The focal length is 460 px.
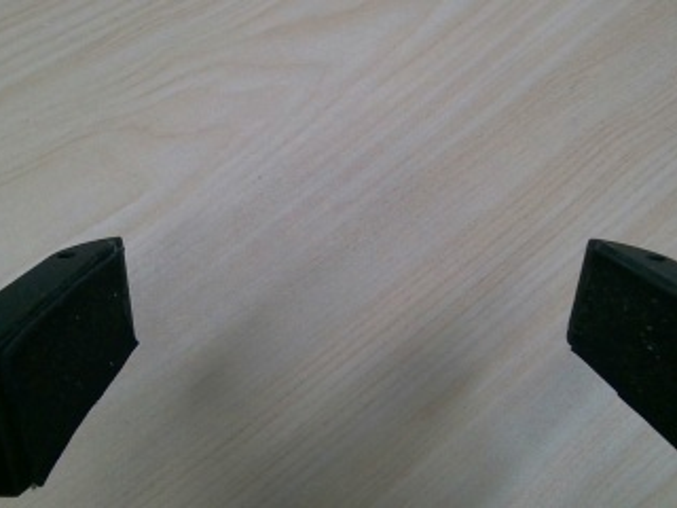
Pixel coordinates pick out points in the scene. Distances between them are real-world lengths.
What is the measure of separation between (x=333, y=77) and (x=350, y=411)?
10.5 cm

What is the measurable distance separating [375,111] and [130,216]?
83mm

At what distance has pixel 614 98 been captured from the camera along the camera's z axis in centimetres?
15.6

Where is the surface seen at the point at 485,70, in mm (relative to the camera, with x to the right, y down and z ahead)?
(49, -62, 157)

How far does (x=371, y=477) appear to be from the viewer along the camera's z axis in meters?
0.113

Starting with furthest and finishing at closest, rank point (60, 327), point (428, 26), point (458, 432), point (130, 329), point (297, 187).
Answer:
point (428, 26) → point (297, 187) → point (458, 432) → point (130, 329) → point (60, 327)

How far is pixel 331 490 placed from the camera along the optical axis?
4.38 inches

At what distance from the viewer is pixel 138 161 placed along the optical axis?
0.138m

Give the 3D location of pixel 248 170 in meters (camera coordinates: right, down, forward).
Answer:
(-0.028, -0.025, 0.139)

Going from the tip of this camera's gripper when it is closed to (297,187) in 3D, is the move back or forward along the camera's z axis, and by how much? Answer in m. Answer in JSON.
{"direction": "forward", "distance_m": 0.026}

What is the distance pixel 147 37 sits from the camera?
0.503 ft

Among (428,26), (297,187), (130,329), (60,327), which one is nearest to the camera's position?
(60,327)

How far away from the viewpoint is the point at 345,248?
13.2 centimetres

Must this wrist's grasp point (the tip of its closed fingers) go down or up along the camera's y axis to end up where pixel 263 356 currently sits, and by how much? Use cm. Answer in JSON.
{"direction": "down", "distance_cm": 2.5}

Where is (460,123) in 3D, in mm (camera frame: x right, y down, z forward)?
(39, -42, 149)

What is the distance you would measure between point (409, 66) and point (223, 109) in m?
0.064

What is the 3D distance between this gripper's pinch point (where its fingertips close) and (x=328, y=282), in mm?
19

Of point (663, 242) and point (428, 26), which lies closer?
point (663, 242)

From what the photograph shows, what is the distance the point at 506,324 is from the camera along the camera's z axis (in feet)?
0.419

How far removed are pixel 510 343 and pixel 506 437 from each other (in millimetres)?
24

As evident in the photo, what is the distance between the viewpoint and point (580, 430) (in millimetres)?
119

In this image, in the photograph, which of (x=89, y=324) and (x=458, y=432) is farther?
(x=458, y=432)

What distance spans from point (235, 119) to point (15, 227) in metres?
0.072

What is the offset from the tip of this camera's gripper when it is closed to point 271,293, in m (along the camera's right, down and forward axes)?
(-0.023, 0.009, 0.015)

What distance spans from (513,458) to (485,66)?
122mm

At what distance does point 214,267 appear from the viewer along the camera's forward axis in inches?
5.04
